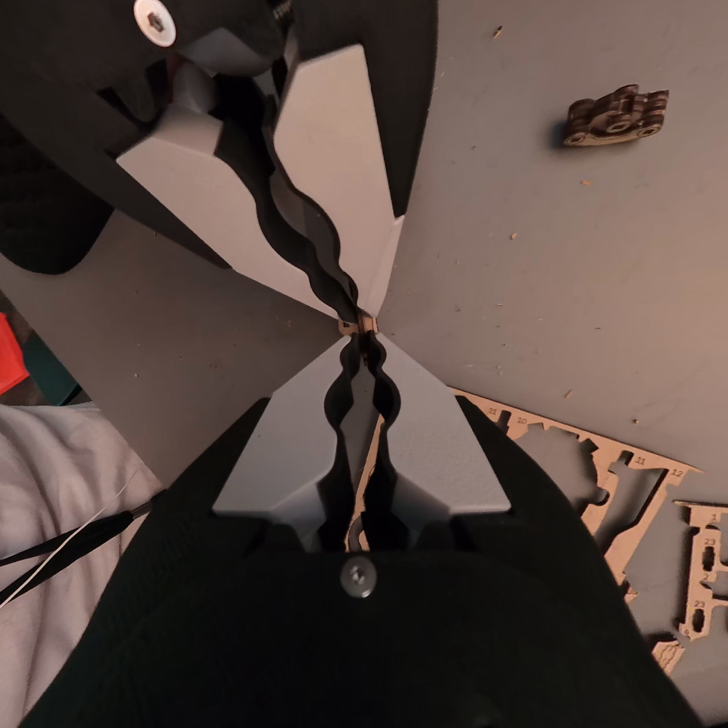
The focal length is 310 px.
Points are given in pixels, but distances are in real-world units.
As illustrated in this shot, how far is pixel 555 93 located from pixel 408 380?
13.6 cm

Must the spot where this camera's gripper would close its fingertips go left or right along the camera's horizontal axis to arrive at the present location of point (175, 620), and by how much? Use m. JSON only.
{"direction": "left", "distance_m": 0.026}

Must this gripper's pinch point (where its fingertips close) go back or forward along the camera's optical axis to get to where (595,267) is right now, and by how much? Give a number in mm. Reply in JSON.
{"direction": "back", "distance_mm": 21}

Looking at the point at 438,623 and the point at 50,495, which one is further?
the point at 50,495

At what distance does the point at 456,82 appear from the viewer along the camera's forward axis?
0.444 feet

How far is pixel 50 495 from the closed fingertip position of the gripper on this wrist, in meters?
0.287

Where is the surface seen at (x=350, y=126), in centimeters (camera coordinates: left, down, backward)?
(0.3, -5.4, -7.0)

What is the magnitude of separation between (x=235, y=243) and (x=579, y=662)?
0.390 ft

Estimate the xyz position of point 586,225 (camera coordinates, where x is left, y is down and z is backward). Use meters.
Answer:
(-0.095, -0.059, -0.131)

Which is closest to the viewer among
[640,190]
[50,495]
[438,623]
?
[438,623]

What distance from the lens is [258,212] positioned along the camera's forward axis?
0.289 ft

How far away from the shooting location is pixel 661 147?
12.0 centimetres

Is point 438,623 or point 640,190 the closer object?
point 438,623

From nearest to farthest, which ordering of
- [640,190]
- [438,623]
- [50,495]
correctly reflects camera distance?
1. [438,623]
2. [640,190]
3. [50,495]

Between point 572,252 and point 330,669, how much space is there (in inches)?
6.32

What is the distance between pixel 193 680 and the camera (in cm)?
4.0

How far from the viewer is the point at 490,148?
5.34 inches

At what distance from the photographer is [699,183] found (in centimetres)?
11.9

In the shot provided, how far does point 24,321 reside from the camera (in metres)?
1.309

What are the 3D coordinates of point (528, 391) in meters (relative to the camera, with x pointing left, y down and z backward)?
(-0.079, 0.013, -0.146)

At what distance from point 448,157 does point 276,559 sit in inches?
6.49

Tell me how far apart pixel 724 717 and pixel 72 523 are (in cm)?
41.1

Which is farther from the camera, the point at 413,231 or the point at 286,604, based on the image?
the point at 413,231

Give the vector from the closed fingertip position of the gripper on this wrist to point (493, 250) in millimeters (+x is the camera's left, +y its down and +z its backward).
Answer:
(-61, -39, 12)

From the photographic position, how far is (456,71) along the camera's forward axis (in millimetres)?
134

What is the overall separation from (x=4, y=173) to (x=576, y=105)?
12.21 inches

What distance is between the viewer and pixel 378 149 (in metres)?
0.074
